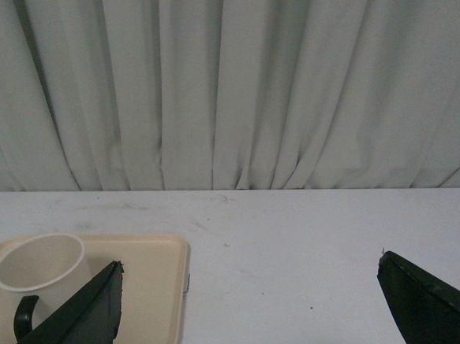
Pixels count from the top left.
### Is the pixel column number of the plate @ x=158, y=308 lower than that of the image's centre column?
yes

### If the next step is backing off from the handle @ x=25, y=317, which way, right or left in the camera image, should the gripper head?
right

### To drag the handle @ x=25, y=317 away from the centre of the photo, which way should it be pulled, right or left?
left

